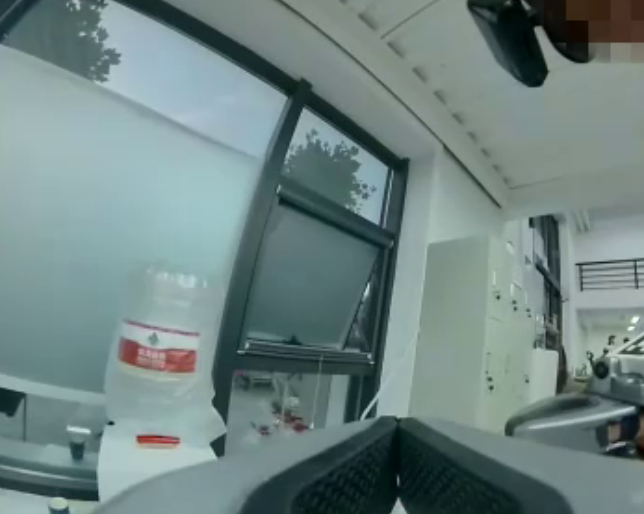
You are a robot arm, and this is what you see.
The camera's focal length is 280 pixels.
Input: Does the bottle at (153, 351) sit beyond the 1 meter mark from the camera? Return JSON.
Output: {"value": false}
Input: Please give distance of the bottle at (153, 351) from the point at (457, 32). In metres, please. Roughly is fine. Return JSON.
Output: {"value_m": 2.0}
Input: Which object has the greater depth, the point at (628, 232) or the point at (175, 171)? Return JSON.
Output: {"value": "point at (628, 232)"}
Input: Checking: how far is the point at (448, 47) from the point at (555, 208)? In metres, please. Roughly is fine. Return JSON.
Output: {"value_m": 1.8}
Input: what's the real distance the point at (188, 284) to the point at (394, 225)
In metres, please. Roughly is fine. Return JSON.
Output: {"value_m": 1.5}
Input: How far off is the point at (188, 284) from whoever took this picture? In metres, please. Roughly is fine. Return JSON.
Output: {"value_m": 0.7}
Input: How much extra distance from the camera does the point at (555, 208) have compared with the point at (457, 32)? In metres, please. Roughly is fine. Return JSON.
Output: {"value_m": 0.8}
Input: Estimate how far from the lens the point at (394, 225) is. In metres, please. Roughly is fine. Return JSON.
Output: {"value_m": 1.9}
